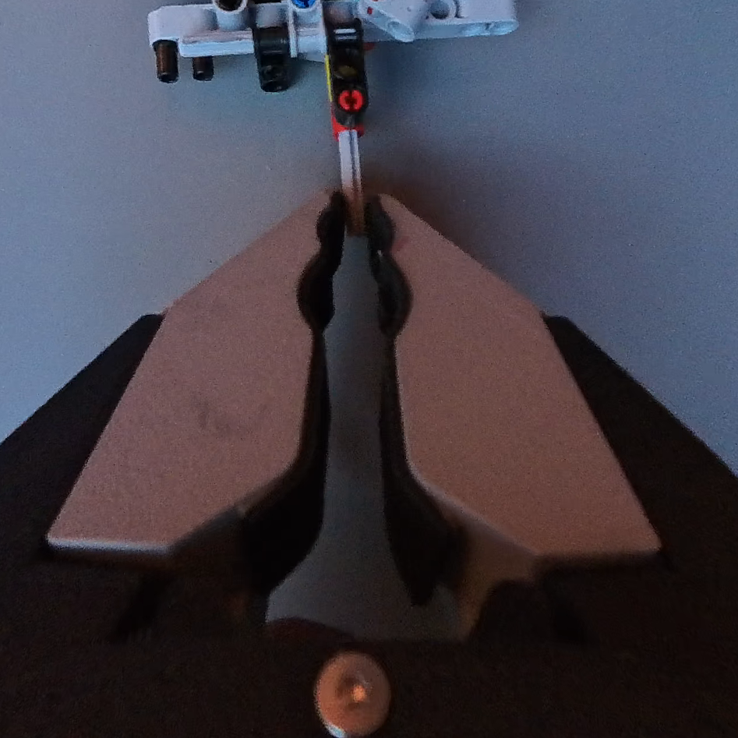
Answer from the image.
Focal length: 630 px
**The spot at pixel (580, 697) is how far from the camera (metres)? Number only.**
0.056

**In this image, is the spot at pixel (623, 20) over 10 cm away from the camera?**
yes

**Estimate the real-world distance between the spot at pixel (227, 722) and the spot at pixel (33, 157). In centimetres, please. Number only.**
12.8

